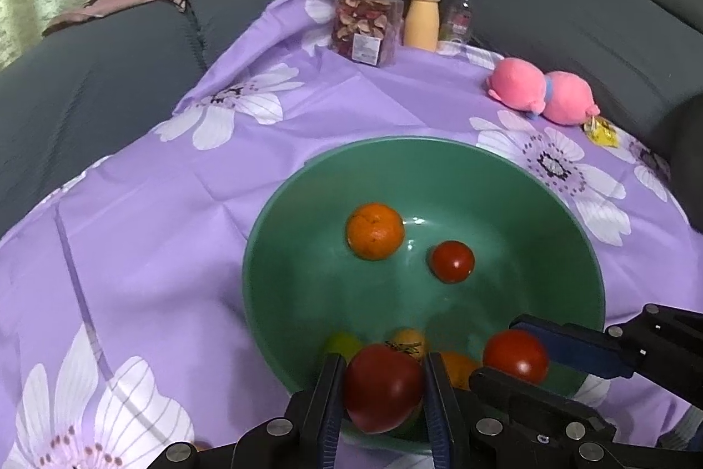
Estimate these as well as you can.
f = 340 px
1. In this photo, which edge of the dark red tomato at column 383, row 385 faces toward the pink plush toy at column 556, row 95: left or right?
Right.
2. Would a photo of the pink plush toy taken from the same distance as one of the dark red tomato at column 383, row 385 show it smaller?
No.
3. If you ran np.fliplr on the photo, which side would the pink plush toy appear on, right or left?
Left.
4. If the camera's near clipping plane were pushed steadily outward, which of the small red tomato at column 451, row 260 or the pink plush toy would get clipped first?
The small red tomato.
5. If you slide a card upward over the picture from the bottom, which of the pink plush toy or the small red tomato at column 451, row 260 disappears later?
The pink plush toy.
